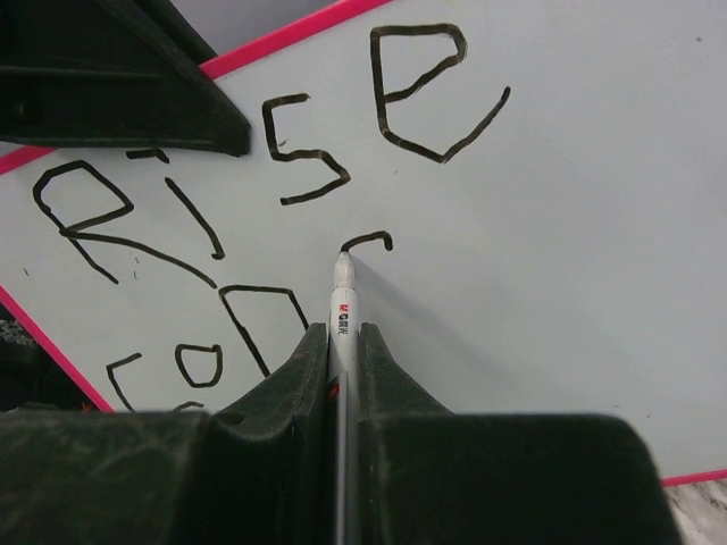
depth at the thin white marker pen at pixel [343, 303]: 15.3 cm
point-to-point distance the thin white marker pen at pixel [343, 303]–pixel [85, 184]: 12.0 cm
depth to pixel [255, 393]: 9.0 cm
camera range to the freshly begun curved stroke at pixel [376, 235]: 18.5 cm
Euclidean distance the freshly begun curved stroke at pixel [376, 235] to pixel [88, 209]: 12.2 cm
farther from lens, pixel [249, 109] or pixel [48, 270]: pixel [48, 270]
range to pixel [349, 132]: 16.5 cm
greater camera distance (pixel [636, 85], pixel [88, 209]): pixel [88, 209]
